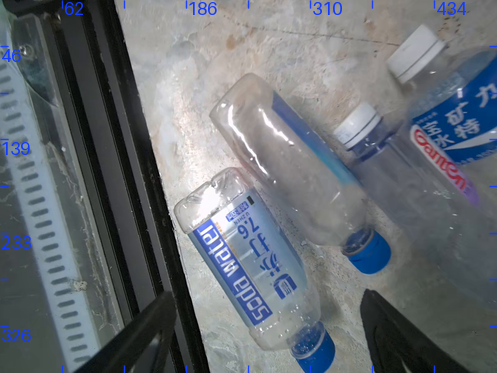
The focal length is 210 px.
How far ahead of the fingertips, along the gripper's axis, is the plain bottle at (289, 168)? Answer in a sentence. It's 6.8cm.
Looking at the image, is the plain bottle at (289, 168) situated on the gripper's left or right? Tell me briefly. Right, judging by the image.
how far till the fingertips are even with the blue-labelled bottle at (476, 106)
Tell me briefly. Close to 7.1cm.
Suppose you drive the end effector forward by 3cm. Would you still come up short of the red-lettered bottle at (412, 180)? Yes
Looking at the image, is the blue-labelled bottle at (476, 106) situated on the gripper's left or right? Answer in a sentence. That's right.
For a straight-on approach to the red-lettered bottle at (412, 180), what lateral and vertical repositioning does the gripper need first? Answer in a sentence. 10.2cm to the right and 2.4cm up should do it.
